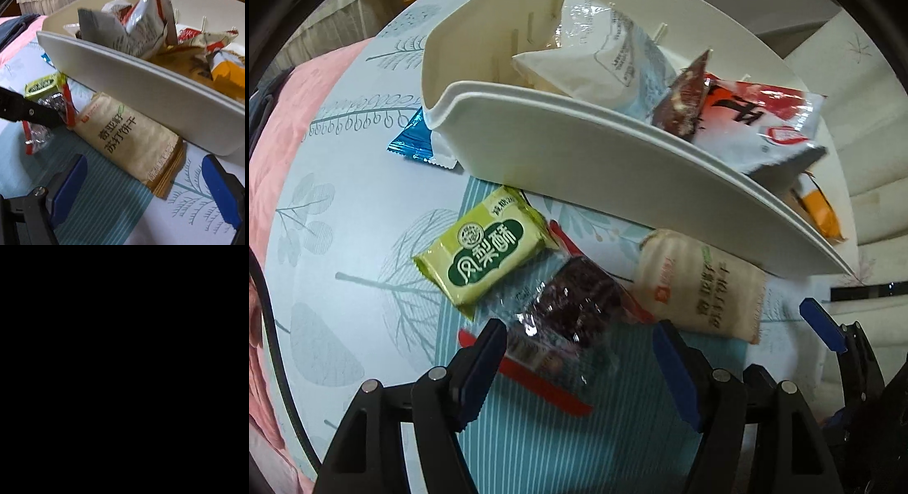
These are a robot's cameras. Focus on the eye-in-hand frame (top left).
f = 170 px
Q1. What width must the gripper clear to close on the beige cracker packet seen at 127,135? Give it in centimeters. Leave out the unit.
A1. 5.8

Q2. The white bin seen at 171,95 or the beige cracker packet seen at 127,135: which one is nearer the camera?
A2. white bin

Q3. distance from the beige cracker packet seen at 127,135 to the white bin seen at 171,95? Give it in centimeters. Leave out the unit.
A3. 6.7

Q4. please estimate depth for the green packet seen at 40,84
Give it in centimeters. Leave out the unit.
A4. 20.7

